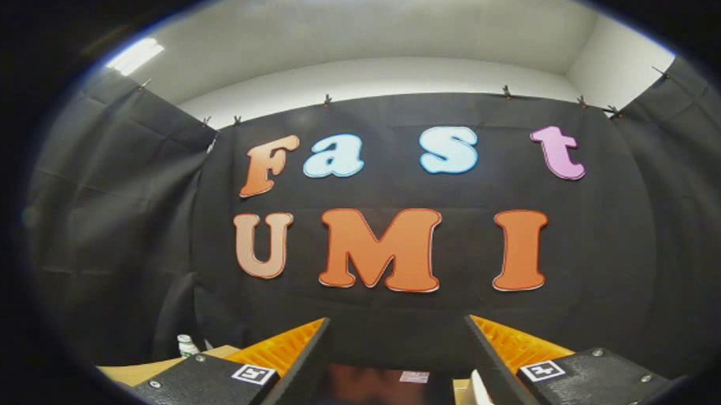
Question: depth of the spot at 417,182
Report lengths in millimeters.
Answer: Maybe 800 mm.

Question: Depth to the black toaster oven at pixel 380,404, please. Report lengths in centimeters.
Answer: Roughly 36.3 cm.

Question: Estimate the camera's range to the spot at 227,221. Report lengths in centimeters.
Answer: I'd estimate 104.6 cm.

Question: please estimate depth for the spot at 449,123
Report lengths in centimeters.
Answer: Close to 83.9 cm.

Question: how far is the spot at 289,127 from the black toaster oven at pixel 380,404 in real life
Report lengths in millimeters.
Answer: It comes to 1168 mm.

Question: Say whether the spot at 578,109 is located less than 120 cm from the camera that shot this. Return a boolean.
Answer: true

